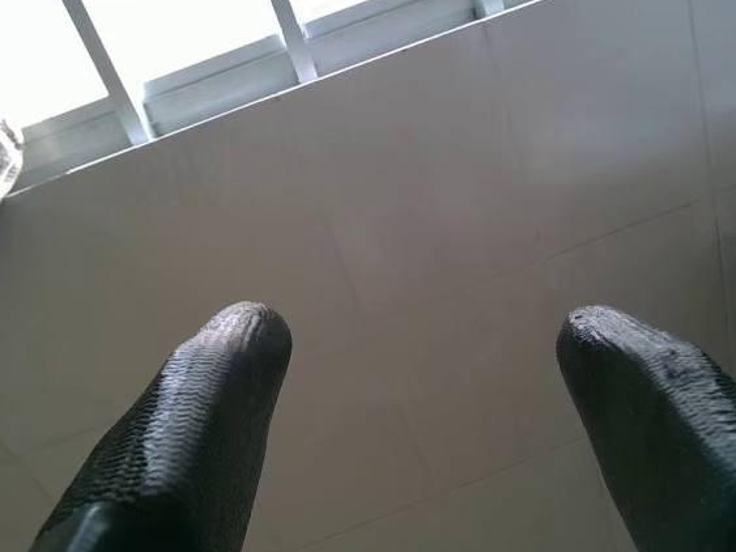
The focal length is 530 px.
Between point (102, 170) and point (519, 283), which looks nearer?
point (102, 170)

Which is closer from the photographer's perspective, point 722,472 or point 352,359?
point 722,472

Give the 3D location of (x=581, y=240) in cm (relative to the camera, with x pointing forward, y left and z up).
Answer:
(51.0, -20.9, 3.5)

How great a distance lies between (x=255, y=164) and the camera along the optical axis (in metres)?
0.455

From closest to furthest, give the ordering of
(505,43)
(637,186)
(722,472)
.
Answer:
(722,472) → (505,43) → (637,186)

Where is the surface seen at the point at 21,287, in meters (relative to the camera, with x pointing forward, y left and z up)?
(0.465, 0.296, -0.009)

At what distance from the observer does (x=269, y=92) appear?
1.690ft

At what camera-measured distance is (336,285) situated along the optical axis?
49.8 centimetres

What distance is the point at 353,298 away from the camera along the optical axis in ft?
1.654

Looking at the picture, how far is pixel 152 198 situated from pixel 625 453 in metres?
0.445

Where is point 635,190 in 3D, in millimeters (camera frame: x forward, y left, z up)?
(499, -259, 83)

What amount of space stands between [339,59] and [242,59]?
0.092m

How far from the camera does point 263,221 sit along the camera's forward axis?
0.471 m

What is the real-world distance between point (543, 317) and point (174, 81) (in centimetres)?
42.7

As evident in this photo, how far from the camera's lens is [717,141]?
0.492 m

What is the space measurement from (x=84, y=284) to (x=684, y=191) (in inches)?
22.26

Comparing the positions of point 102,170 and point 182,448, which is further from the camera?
point 102,170

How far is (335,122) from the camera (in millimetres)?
451

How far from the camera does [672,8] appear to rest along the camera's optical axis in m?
0.449

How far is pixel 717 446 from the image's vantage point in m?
0.060

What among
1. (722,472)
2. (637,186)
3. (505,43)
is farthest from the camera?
(637,186)

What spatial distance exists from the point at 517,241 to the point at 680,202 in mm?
171

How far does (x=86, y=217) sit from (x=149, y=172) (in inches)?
2.59
